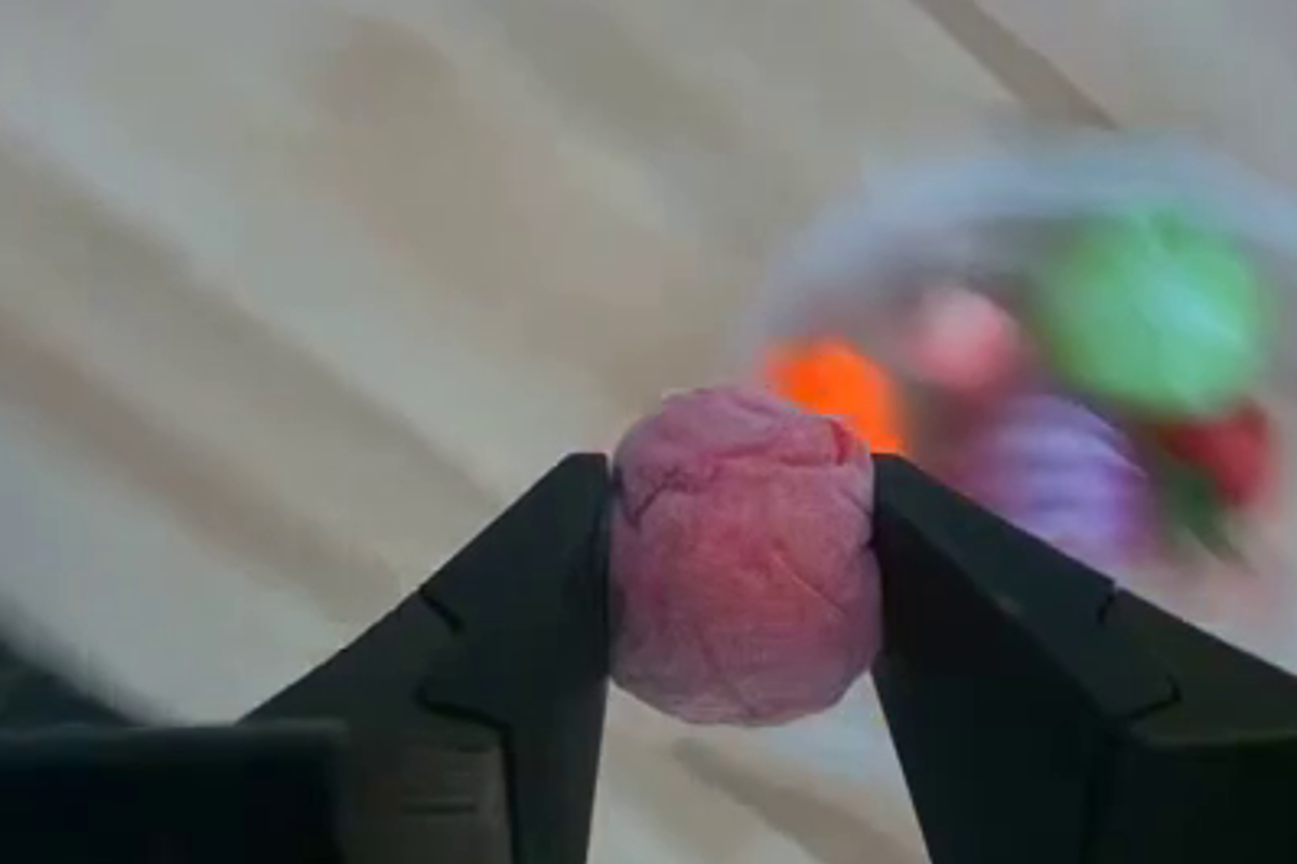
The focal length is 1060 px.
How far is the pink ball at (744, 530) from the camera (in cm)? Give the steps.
Physical span ≈ 3.0 cm
Endpoints: (744, 389), (744, 722)
Apparent span = 722 - 389 = 333 px
Distance = focal length · physical span / apparent span = 1060 · 3.0 / 333 = 9.5 cm
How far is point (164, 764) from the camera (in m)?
0.034
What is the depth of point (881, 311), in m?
0.297
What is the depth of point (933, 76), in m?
0.278
